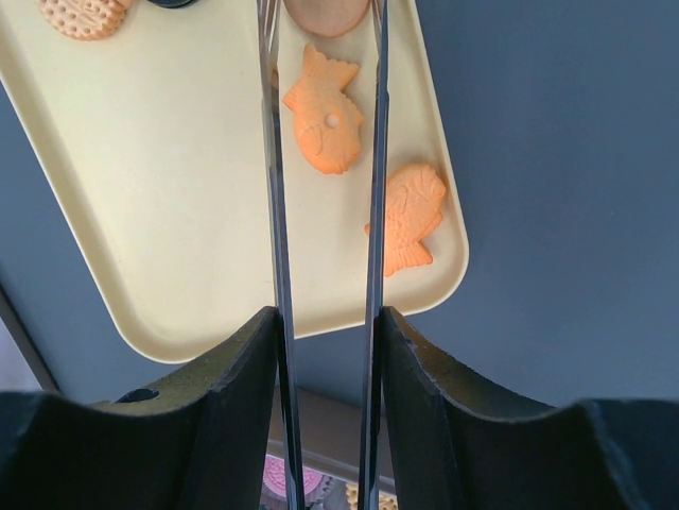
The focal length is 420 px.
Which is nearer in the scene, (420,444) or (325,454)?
(420,444)

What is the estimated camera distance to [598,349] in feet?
0.796

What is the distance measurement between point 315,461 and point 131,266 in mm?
163

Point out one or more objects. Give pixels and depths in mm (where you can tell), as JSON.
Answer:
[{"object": "yellow tray", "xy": [160, 213], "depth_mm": 248}, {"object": "round cookie", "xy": [327, 14]}]

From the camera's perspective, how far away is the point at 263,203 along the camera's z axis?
23.9 centimetres

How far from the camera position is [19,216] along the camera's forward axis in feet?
0.858

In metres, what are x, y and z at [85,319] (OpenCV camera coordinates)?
(-0.172, 0.041, 0.279)

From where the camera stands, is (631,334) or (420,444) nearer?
(420,444)

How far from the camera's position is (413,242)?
22.3 centimetres

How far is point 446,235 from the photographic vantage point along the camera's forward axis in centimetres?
22.8

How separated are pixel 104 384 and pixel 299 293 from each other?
0.164 meters

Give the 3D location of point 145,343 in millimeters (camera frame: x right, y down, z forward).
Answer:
(-126, 55, 269)

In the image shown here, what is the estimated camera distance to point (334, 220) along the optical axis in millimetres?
236

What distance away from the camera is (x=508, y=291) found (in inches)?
9.40

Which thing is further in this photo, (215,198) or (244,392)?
(215,198)

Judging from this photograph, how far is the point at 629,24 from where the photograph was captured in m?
0.193

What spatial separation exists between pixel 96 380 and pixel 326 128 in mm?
242
